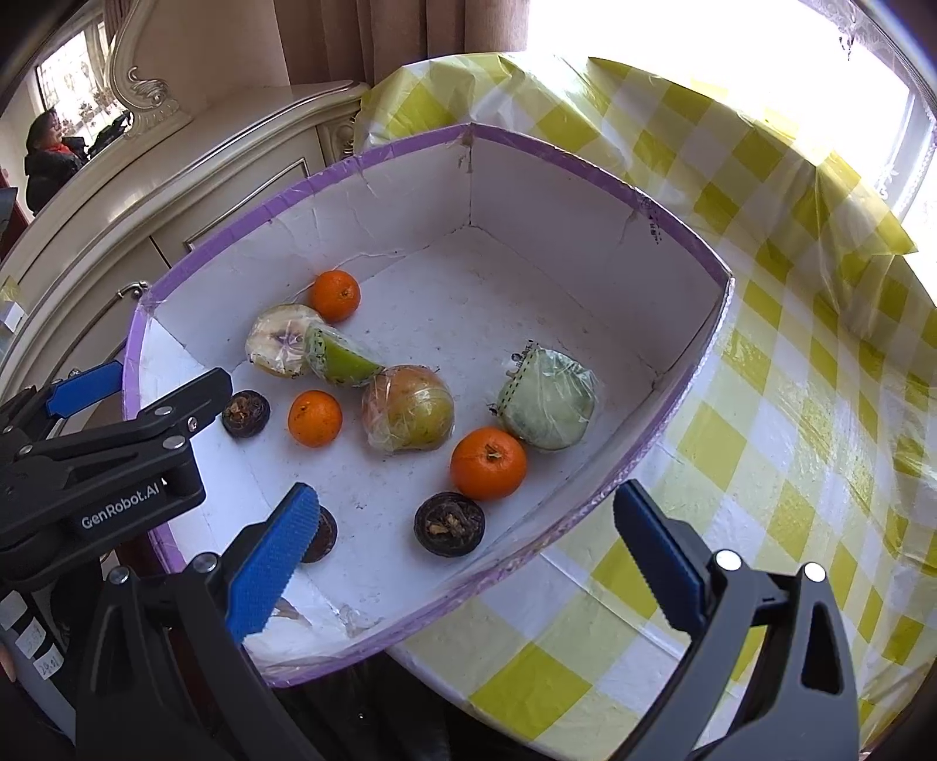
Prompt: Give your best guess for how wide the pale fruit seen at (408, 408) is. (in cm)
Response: Around 6.0 centimeters, I'd say.

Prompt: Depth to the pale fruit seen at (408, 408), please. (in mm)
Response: Maybe 221 millimeters.

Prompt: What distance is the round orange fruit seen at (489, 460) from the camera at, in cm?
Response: Looks like 20.0 centimeters.

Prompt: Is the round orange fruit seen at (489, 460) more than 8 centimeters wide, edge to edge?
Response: no

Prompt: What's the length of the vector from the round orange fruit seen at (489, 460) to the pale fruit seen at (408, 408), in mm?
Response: roughly 60 millimeters

